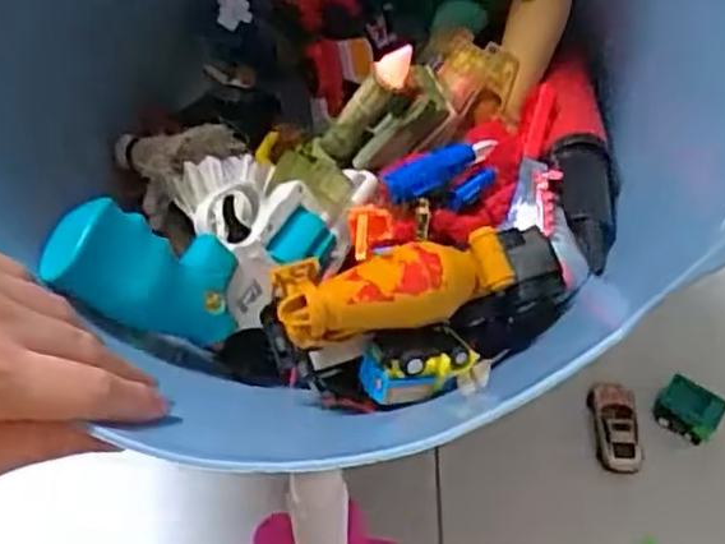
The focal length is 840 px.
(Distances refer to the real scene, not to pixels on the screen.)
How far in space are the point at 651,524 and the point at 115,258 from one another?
1.312ft

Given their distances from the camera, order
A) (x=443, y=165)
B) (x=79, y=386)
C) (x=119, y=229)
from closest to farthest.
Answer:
(x=79, y=386) < (x=119, y=229) < (x=443, y=165)

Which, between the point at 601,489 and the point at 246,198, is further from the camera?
the point at 601,489

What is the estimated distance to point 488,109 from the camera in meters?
0.57

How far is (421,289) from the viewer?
389mm

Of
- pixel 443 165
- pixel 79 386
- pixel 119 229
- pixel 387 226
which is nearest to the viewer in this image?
pixel 79 386

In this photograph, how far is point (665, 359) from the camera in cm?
62.6

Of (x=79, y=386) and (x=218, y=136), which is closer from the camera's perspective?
(x=79, y=386)

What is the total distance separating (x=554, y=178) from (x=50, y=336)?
1.039 feet

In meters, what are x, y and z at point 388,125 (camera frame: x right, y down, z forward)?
(0.017, -0.097, 0.558)

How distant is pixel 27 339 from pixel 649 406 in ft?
1.55

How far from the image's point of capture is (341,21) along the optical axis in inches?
24.43

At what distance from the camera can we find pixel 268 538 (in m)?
0.47

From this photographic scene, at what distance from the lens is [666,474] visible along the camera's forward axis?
603 mm

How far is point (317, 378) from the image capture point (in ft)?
1.40

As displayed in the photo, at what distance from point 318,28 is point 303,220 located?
7.68 inches

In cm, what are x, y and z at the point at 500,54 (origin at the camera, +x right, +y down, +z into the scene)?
(9.2, -14.4, 55.6)

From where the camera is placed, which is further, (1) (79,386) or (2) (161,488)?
(2) (161,488)

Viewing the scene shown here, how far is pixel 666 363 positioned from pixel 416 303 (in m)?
0.32

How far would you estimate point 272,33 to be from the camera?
636mm

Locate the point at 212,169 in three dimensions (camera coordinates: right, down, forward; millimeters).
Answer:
(-92, -63, 522)

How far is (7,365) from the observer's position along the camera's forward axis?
280 mm

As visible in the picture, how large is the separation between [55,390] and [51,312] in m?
0.03
